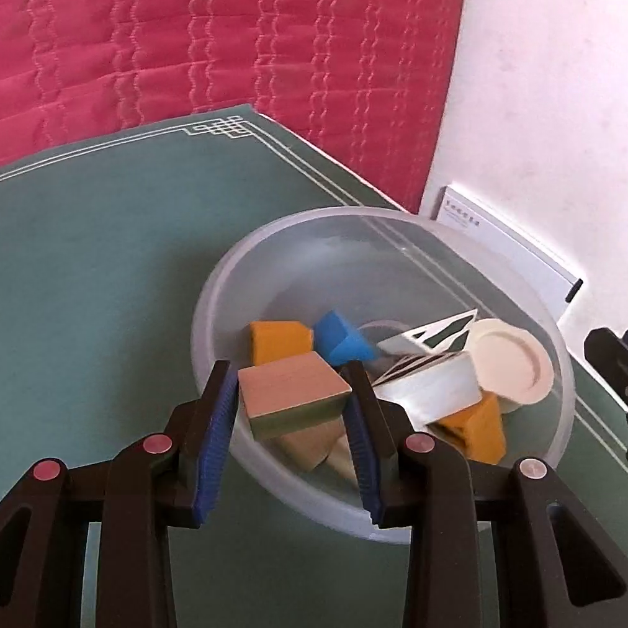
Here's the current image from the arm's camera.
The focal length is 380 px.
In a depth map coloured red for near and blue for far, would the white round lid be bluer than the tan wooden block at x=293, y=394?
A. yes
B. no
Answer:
A
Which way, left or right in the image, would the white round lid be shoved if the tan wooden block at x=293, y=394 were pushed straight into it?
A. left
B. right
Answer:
B
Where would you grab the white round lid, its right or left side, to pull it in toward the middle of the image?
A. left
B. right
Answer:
A
